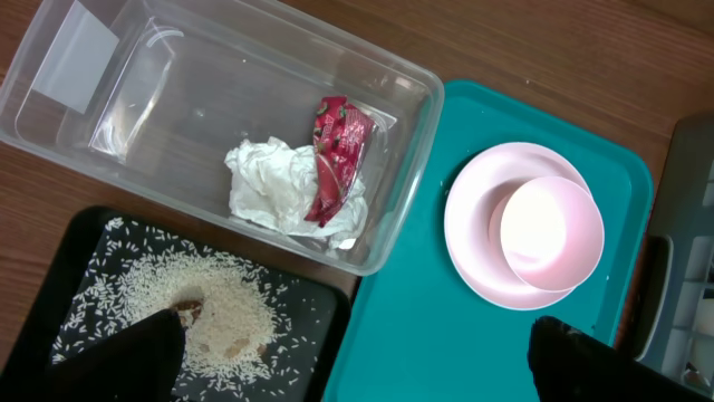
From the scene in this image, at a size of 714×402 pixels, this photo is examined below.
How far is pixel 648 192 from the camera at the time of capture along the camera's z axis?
43.1 cm

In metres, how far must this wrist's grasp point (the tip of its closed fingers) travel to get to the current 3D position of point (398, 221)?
0.23

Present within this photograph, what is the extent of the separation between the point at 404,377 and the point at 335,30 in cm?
35.3

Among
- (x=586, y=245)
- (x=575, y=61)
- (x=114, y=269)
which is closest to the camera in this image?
(x=114, y=269)

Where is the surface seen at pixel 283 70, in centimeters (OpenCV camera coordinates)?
(-8.0, -14.1, 38.9)

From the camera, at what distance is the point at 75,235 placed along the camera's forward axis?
35.1 centimetres

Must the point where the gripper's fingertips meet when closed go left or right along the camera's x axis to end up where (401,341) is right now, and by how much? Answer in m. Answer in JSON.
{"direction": "right", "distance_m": 0.048}

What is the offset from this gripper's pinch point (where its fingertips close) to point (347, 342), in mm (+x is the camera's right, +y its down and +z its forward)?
(-10, 115, 289)

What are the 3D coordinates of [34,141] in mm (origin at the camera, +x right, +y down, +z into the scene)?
(-278, -52, 308)

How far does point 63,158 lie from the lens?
0.908 feet

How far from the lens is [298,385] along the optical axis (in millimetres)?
377

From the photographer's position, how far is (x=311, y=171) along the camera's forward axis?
352mm

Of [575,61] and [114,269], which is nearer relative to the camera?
[114,269]

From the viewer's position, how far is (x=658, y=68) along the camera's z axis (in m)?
0.47

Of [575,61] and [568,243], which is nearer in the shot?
[568,243]

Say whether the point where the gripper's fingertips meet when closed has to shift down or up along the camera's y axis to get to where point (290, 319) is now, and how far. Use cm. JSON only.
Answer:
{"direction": "down", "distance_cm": 8.9}

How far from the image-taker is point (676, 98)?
0.47 metres

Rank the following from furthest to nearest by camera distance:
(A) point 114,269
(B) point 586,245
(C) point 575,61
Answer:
(C) point 575,61
(B) point 586,245
(A) point 114,269

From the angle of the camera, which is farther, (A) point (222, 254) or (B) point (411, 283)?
(B) point (411, 283)

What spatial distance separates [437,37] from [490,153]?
0.498ft

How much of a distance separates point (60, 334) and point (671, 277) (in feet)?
2.12

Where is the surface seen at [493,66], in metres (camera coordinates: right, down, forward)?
(0.163, -0.163, 0.435)

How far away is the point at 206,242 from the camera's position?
0.37m

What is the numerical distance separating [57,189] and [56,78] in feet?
0.38

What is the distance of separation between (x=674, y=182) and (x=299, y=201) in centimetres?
45.5

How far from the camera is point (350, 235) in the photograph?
14.65 inches

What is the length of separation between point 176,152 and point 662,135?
58.8 centimetres
